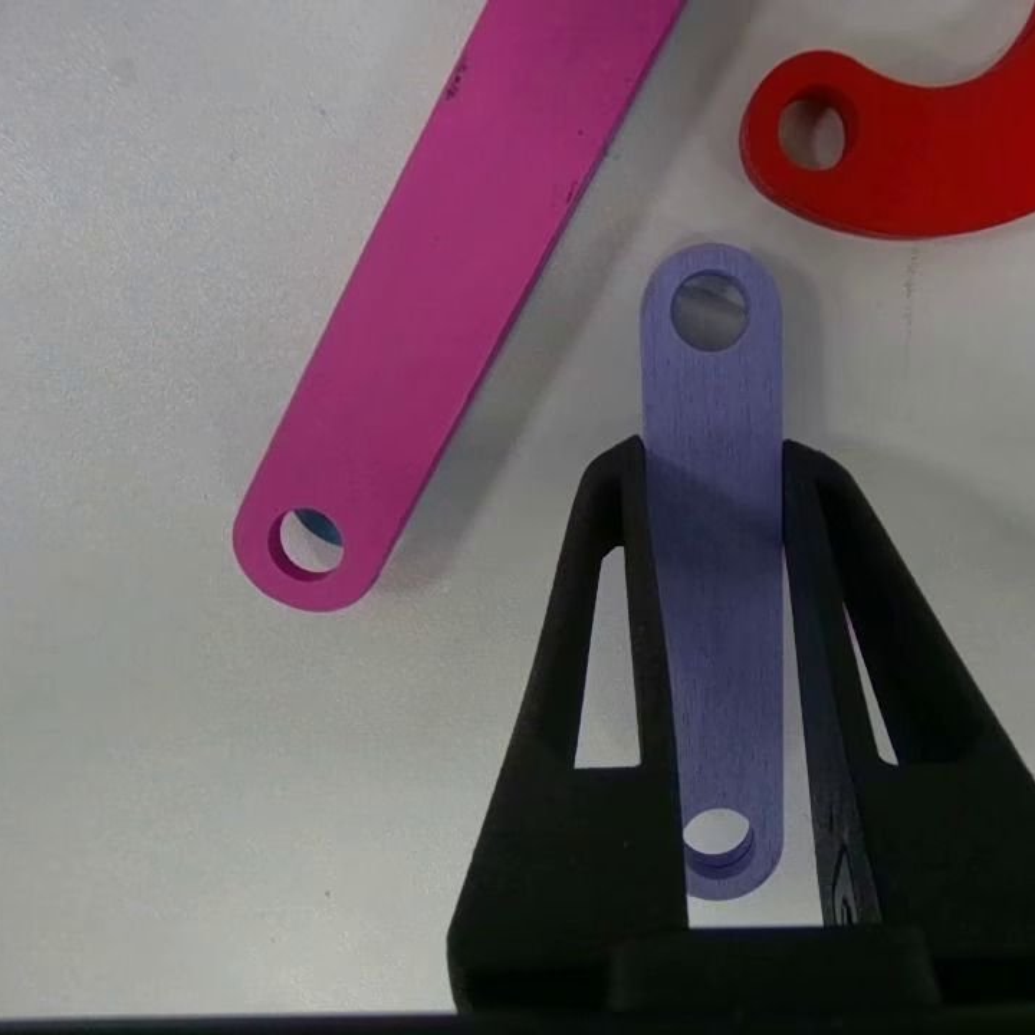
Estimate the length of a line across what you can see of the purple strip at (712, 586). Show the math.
Real size ≈ 9.0 cm
Edge pixels: (712, 243), (712, 899)
Size in pixels = 899 − 243 = 656 px
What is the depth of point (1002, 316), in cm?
12.6
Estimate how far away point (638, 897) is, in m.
0.068
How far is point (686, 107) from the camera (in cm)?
12.0
